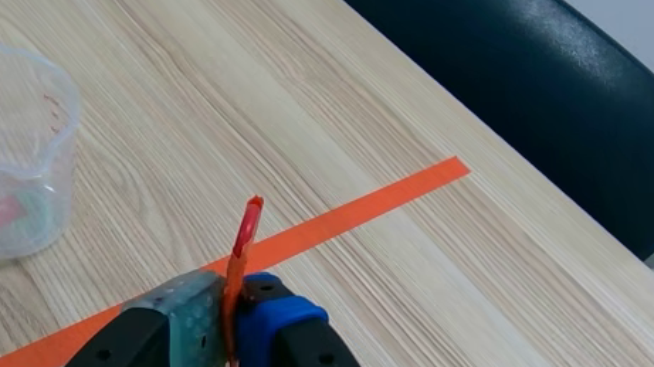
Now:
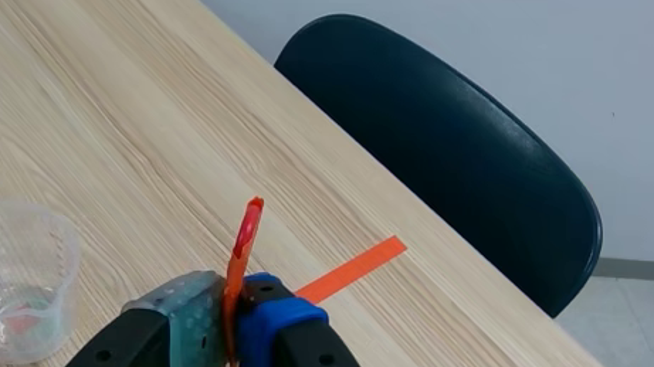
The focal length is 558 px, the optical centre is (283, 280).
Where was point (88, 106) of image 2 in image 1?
out of view
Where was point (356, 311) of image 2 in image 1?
[412, 233]
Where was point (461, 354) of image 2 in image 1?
[539, 292]
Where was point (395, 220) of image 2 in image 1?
[456, 141]
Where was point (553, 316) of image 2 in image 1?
[642, 260]
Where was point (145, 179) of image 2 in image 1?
[164, 72]
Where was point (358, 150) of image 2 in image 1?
[410, 66]
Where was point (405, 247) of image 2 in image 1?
[468, 170]
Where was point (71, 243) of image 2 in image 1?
[69, 99]
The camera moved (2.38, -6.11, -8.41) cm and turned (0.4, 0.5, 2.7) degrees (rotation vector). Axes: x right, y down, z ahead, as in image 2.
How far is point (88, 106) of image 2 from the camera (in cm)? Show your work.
Match in image 1: out of view, so can't triangulate
Depth by eye ≈ 56.2 cm
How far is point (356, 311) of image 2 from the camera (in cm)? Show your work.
Match in image 1: (412, 233)
Lens distortion: small
Without the rotation = (412, 233) rotated by (-0.4, -0.5, -2.7) degrees = (405, 231)
Parallax in y = 231 − 311 = -80 px
Pixels from centre = 231 − 280 = -49 px
Depth = (focal length × move down − pixels from centre × move ahead) / parallax = (558 × (-6.11) − (-49) × (-8.41)) / (-80) = (-3409.38 − 412.09) / (-80) = -3821.47 / (-80) = 47.8 cm
